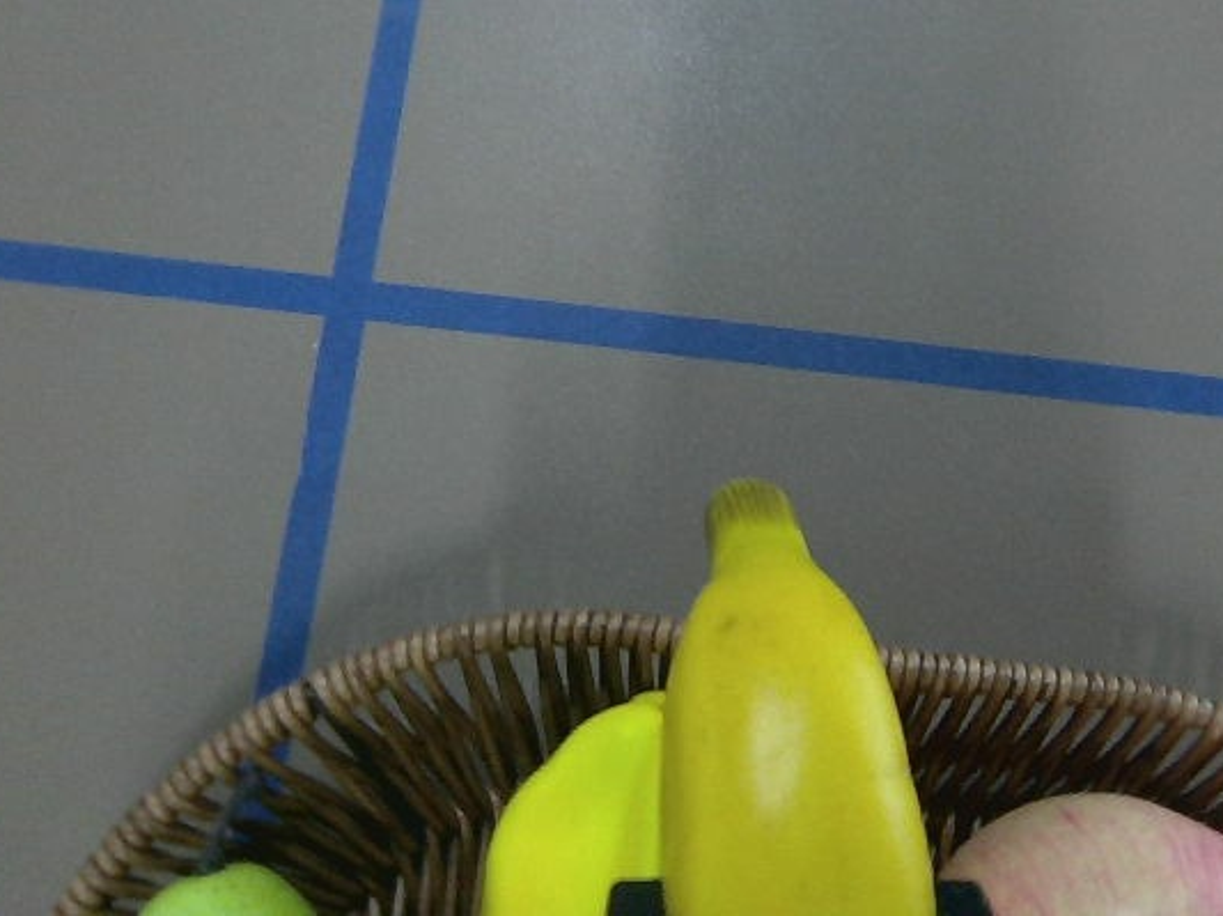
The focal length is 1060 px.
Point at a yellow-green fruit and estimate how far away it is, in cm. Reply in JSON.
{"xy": [790, 811], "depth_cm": 13.1}
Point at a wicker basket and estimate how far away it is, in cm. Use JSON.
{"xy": [384, 765], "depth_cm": 22.0}
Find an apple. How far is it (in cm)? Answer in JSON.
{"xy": [1072, 852], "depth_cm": 18.2}
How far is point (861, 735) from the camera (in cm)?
14.0
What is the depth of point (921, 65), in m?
0.283
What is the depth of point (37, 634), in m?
0.247
